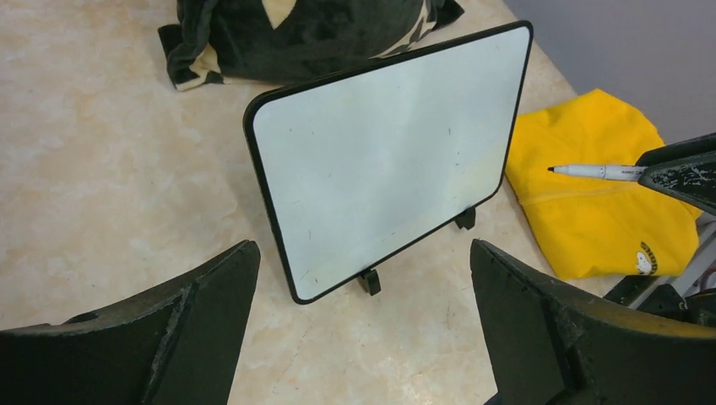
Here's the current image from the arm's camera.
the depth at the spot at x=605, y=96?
approximately 0.577 m
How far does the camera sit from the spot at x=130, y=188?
approximately 0.367 m
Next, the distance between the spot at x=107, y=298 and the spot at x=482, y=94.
approximately 0.397 m
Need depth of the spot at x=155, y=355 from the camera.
approximately 0.076 m
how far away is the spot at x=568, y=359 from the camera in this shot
approximately 0.077 m
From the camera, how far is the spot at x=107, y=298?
approximately 0.324 m
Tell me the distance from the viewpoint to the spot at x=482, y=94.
approximately 0.354 m
